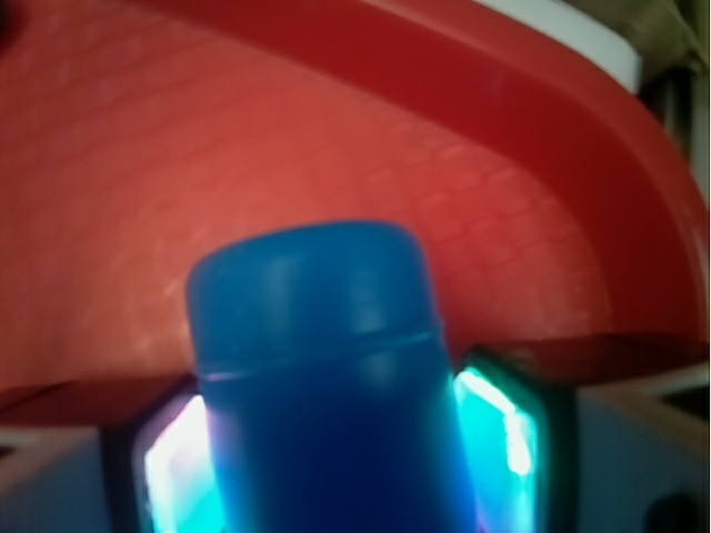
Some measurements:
[request] is the point at <197, 101> further away than 200 mm from cam
(1) Yes
(2) No
[reply] (2) No
[request] how far is the point at <34, 333> from the point at <156, 252> in real life
(1) 50 mm
(2) 30 mm
[reply] (2) 30 mm
[request] I'm checking: the point at <271, 106> further than 50 mm from the camera?
(1) No
(2) Yes
[reply] (2) Yes
[request] Range to the point at <156, 252>?
(1) 20 mm
(2) 38 mm
(3) 144 mm
(4) 74 mm
[reply] (4) 74 mm
[request] How much distance separates the camera from the point at <34, 333>?
(1) 101 mm
(2) 70 mm
[reply] (2) 70 mm
[request] Any idea how far the point at <271, 106> is from the point at <46, 341>?
(1) 68 mm
(2) 38 mm
[reply] (1) 68 mm
